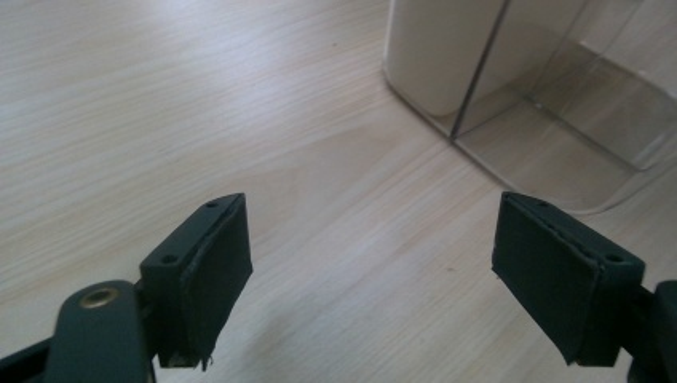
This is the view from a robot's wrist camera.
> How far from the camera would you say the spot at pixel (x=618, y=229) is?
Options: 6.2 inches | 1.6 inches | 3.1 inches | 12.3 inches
6.2 inches
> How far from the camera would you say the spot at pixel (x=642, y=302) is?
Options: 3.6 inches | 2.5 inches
2.5 inches
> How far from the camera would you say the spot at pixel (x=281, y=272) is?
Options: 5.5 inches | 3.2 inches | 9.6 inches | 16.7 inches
5.5 inches
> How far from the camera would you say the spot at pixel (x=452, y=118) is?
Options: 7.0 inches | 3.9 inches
7.0 inches
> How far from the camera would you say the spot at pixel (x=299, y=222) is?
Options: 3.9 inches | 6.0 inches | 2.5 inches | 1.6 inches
6.0 inches
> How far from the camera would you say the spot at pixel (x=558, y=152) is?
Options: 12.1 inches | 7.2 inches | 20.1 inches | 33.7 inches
7.2 inches
